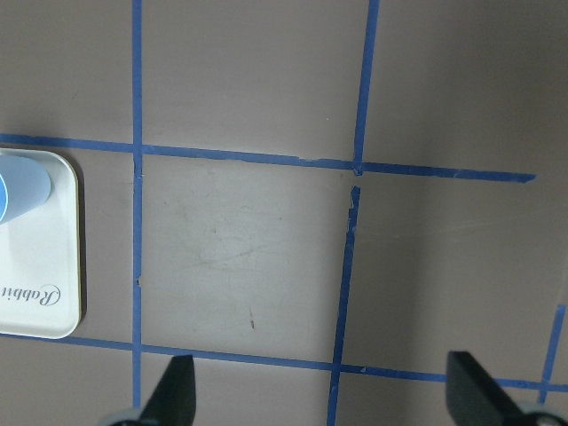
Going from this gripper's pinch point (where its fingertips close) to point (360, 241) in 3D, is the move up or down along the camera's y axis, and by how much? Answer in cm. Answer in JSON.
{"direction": "up", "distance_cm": 2.7}

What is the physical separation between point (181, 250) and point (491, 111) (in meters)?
0.363

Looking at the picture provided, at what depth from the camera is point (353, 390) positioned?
49.2cm

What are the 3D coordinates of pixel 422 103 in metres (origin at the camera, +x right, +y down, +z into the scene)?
(0.140, -0.114, 0.421)

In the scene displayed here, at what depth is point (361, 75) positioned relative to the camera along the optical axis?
0.419m

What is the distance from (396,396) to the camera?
1.608ft

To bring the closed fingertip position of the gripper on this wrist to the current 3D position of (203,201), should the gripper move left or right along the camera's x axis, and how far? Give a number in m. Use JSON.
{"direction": "left", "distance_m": 0.104}

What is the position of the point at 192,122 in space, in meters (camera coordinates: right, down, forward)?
(-0.100, -0.098, 0.439)

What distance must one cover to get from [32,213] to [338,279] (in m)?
0.355

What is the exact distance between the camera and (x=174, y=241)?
0.467m

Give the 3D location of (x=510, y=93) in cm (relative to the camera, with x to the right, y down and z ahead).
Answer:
(22.7, -12.2, 41.5)

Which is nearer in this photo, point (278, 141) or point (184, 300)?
point (278, 141)

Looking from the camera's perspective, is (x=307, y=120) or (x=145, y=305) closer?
(x=307, y=120)

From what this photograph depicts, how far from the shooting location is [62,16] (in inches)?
16.71

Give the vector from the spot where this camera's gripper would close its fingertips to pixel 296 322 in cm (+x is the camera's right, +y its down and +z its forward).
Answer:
(0.0, 6.8, 31.8)

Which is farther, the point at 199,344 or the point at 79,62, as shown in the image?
the point at 199,344

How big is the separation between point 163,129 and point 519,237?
15.77 inches

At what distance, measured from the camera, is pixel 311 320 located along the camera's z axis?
1.564 feet

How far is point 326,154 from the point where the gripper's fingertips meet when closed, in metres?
0.304

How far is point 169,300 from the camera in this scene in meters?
0.482

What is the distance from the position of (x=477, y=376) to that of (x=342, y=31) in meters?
0.369

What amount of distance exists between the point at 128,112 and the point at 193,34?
4.24 inches

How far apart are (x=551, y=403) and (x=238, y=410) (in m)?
0.372

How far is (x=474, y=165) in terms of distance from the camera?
0.431 metres

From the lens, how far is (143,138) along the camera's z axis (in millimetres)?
446
